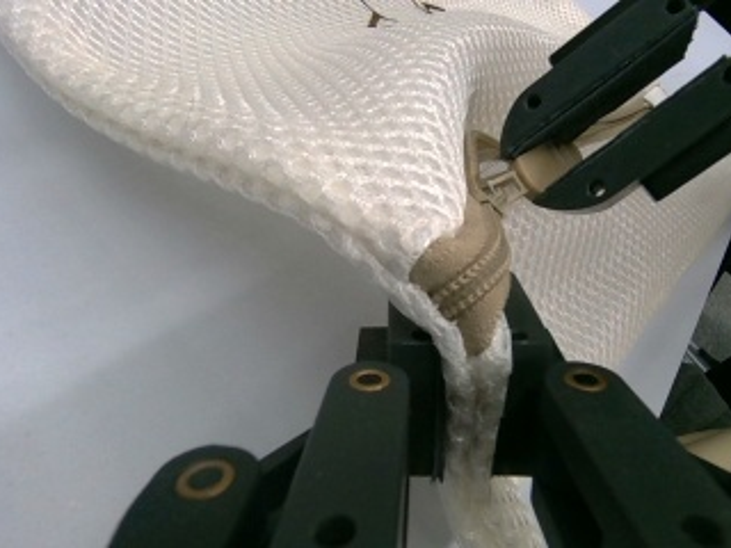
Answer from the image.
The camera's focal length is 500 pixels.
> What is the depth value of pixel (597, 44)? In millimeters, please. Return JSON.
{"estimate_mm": 90}
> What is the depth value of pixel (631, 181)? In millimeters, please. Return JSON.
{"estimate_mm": 86}
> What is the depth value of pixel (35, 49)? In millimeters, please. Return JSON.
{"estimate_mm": 94}
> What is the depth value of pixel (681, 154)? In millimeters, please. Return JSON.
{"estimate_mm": 83}
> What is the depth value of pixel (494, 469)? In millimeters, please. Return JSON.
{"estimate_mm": 79}
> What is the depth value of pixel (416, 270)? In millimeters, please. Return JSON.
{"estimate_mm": 72}
